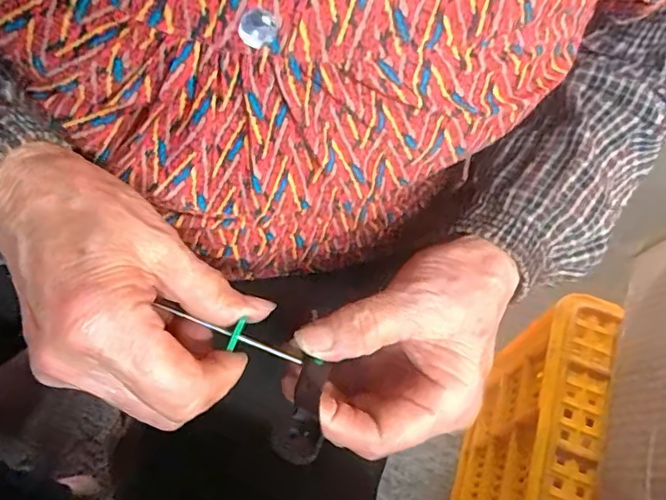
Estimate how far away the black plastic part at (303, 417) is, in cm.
20.1
